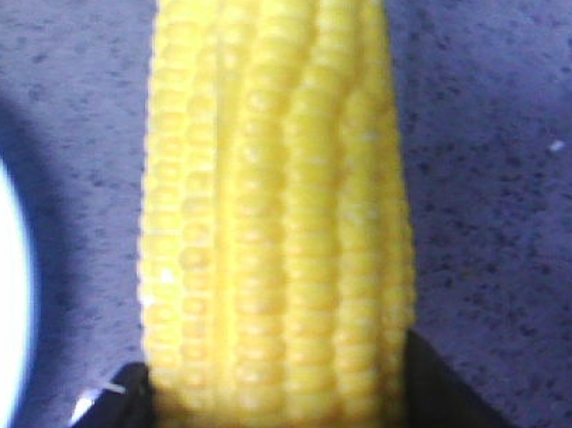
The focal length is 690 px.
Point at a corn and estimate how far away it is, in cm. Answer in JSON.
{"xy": [276, 244], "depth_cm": 10.1}
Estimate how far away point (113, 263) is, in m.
0.22
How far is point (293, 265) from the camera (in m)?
0.10
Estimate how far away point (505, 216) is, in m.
0.20
